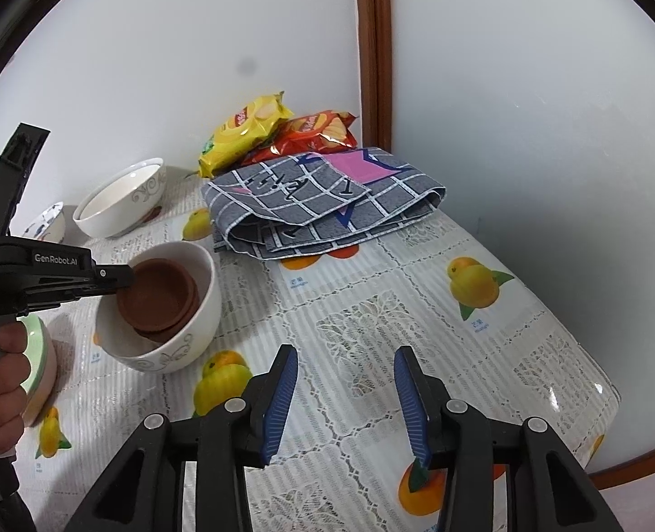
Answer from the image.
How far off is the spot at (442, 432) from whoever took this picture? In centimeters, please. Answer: Approximately 5.8 centimeters.
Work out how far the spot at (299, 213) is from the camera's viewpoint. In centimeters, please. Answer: 29.6 centimeters from the camera.
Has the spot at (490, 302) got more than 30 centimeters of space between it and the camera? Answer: no
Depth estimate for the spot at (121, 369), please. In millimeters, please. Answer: It's 203 millimeters away.
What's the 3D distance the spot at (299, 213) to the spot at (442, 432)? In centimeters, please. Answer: Close to 26.5 centimeters.
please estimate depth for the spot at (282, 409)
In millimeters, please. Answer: The camera is 79 millimeters from the spot at (282, 409).
